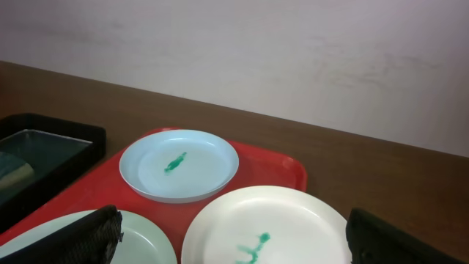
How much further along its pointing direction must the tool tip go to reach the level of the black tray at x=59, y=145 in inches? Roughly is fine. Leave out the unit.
11

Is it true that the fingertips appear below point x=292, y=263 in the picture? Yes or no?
No

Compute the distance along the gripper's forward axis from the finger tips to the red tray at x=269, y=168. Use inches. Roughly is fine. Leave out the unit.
11

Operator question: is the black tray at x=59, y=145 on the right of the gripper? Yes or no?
No

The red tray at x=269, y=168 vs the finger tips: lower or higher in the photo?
Higher

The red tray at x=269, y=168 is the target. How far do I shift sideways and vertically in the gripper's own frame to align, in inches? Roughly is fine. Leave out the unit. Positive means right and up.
3, -6

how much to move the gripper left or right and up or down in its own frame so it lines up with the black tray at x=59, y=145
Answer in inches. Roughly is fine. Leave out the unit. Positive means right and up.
-12, -5

